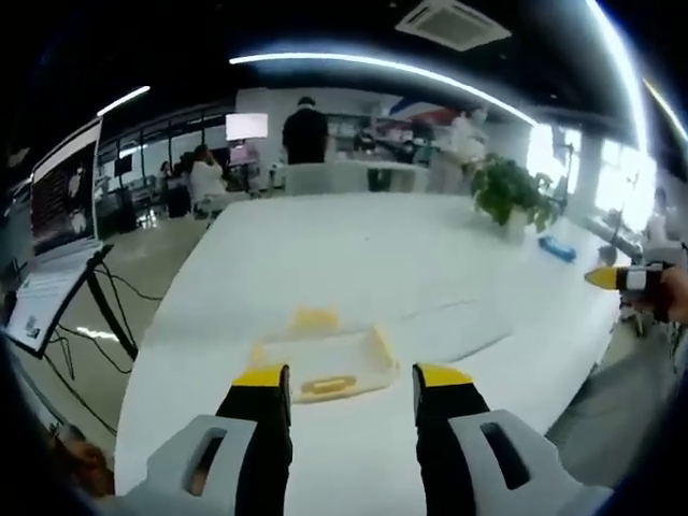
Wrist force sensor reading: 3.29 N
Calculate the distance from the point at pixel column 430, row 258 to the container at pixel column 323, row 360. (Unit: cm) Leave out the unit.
38.8
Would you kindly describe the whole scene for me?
A gripper with yellow-tipped fingers is held over a white table in a busy indoor workspace. Several people are in the background, under bright strip lights and a dark ceiling. A few items rest on the table, and a screen stands to the left.
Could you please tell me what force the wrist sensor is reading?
3.29 N
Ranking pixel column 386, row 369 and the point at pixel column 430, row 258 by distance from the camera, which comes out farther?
point at pixel column 430, row 258
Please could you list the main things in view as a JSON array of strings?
["white table", "yellow-tipped gripper fingers", "pale tray-like object with yellow edges", "green potted plant", "blue object", "people", "screen", "cables", "ceiling lights", "windows"]
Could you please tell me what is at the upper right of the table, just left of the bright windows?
It is a leafy green plant in a pale pot.
